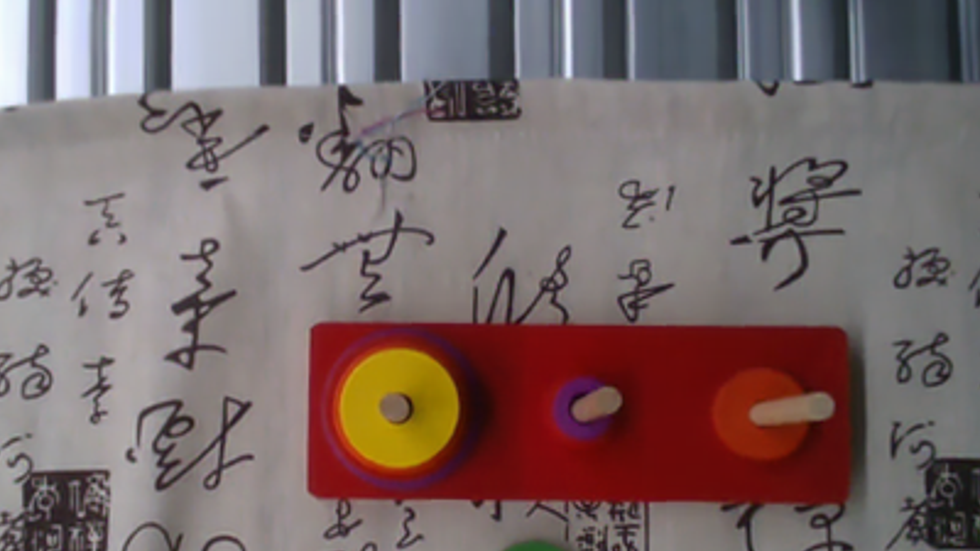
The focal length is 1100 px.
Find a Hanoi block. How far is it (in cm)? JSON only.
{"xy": [439, 417], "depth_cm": 34.0}
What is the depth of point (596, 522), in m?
0.377
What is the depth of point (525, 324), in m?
0.382
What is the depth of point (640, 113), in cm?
37.7
